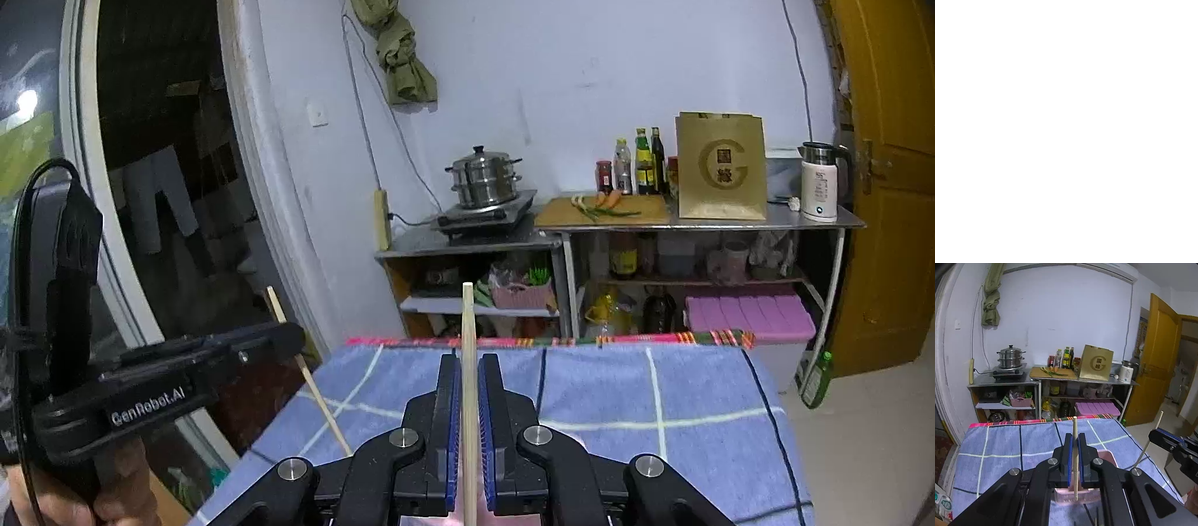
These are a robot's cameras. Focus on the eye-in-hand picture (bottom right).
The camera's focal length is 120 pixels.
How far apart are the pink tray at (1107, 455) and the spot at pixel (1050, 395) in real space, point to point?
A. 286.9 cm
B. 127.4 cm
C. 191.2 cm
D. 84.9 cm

B

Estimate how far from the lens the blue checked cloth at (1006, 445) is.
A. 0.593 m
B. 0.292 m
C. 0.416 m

C

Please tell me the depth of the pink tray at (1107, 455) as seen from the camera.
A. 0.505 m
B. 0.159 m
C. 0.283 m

C

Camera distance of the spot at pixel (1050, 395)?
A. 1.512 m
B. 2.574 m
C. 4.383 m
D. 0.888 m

A

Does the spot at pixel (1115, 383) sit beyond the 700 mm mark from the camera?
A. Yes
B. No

A

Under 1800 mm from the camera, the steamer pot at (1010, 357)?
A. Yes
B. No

A

